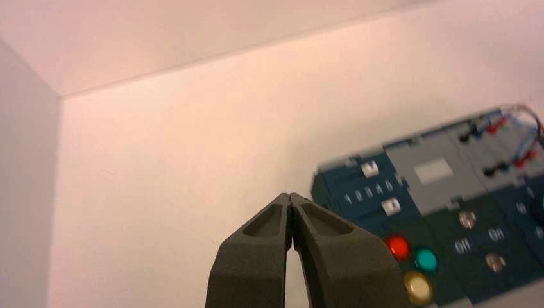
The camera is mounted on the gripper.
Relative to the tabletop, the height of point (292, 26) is 0.9 inches.
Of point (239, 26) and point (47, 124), point (47, 124) is lower.
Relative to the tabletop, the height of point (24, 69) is 3.6 inches.
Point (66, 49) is 3.8 inches above the tabletop.
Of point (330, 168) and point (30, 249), point (30, 249) is lower.
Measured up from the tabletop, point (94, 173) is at 0.0 inches.
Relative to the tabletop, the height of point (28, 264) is 1.4 inches.
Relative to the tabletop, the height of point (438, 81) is 0.0 inches.
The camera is 17.4 inches above the tabletop.
